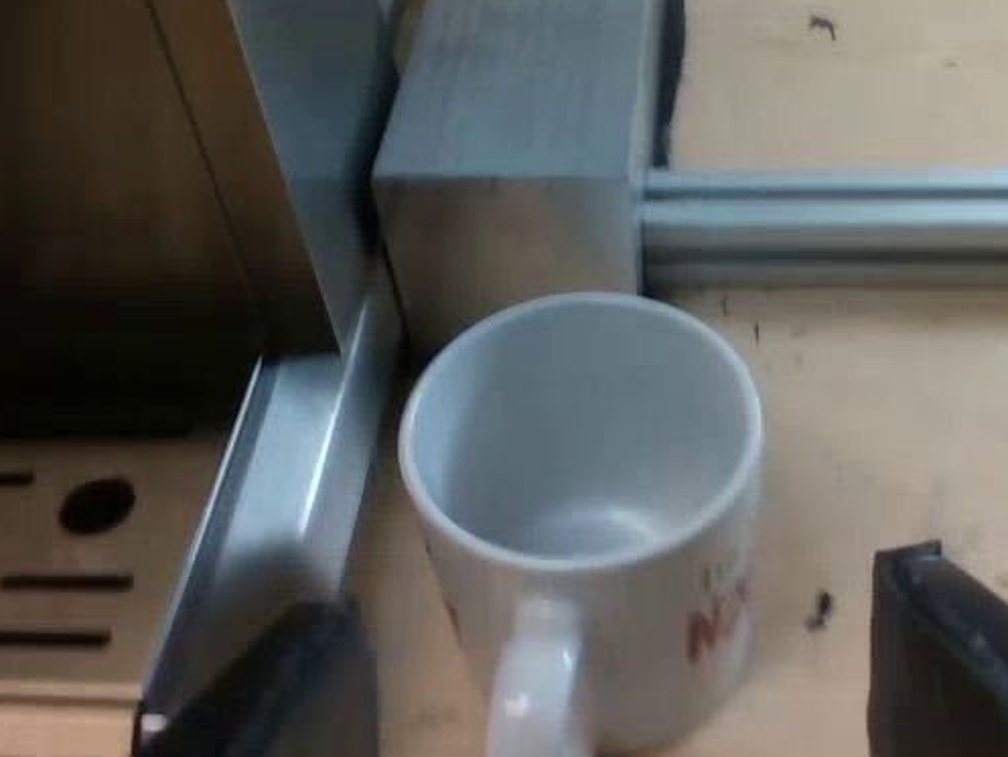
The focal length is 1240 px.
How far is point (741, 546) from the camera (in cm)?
28.4
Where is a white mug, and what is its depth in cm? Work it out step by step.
Position in the image: (583, 431)
Edges: (547, 300), (655, 743)
Apparent span = √((655 − 547)² + (743 − 300)²) = 456 px
Actual span ≈ 11.8 cm
Depth = focal length × actual span ÷ apparent span = 1240 × 11.8 ÷ 456 = 32.1 cm
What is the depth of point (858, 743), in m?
0.326
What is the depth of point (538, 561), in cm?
25.6
